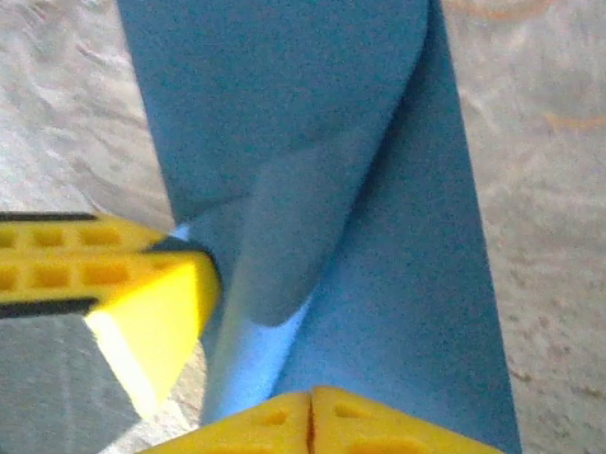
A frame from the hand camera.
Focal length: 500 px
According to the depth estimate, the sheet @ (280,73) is 11.1 cm from the camera.
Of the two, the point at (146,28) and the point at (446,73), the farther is the point at (146,28).
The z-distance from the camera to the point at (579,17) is 7.0 cm.
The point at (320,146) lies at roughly 10.5 cm from the camera.
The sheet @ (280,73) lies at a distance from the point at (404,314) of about 5.9 cm.
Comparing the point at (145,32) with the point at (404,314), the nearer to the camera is the point at (404,314).
